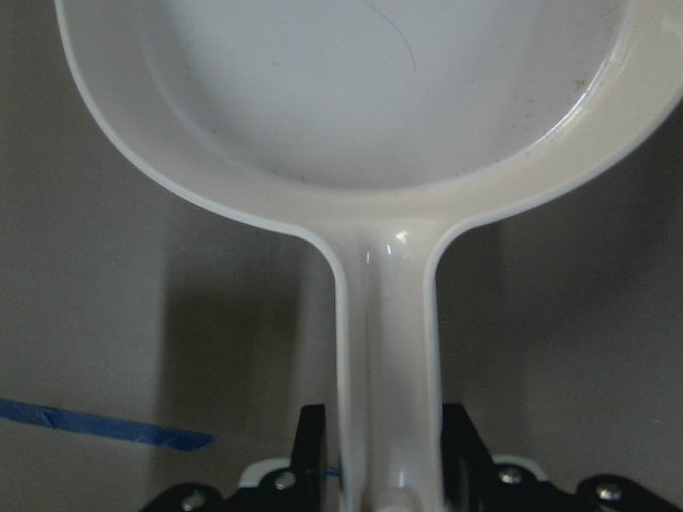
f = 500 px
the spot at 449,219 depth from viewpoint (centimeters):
16.5
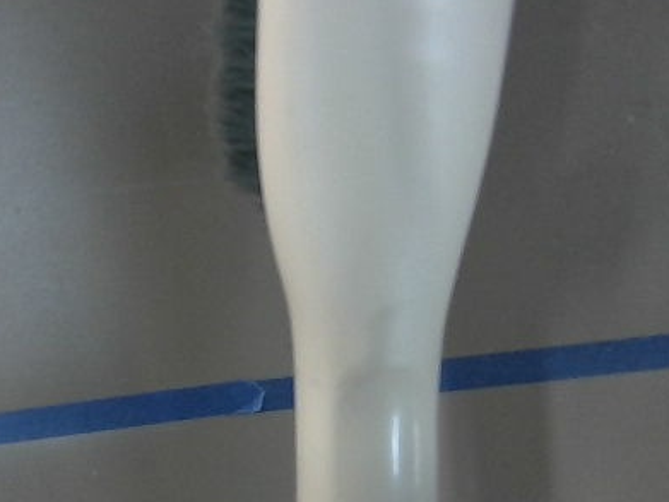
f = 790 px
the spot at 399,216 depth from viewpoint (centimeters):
12.7
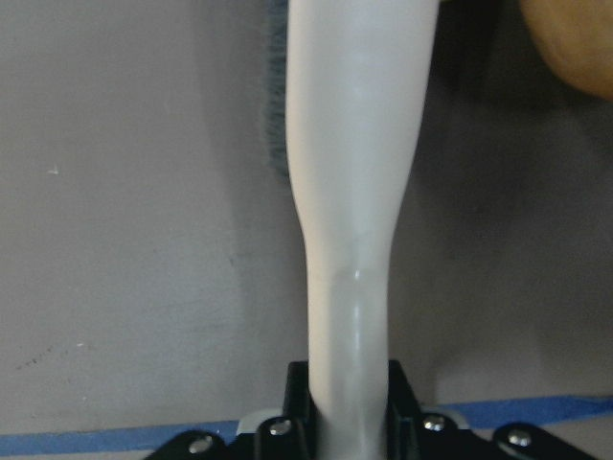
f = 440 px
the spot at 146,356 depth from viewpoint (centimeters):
18.4
